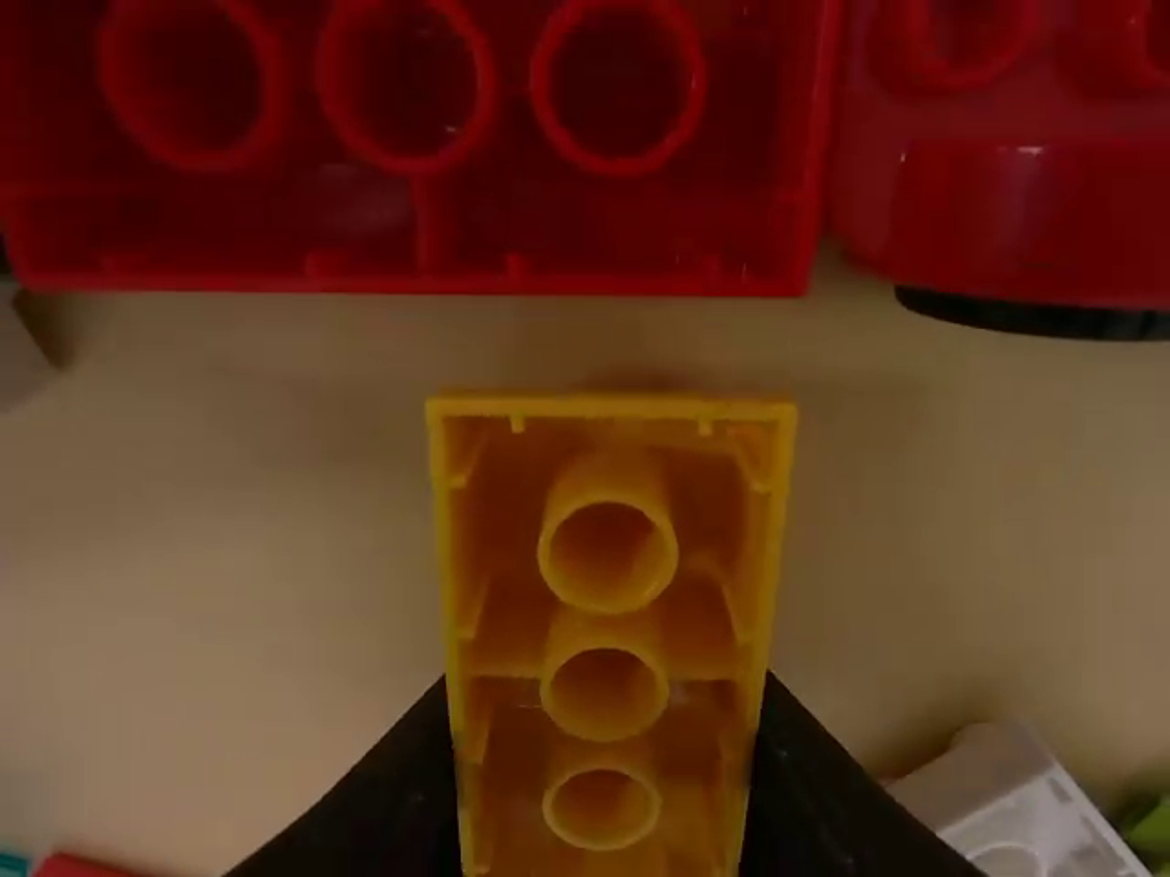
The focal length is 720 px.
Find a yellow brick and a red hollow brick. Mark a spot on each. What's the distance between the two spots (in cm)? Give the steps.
Yellow brick: pixel (712, 640), depth ≈ 7.4 cm
Red hollow brick: pixel (421, 203), depth ≈ 5.7 cm
Offset in the image plane ≈ 4.8 cm
Depth offset = 7.4 - 5.7 = 1.7 cm
Distance = √(offset in the image plane² + depth offset²) = √(4.8² + 1.7²) = 5.1 cm
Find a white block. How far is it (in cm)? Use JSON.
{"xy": [1026, 815], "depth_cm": 9.7}
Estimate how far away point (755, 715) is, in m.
0.07
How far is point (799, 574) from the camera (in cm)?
9.8
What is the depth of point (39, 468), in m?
0.09
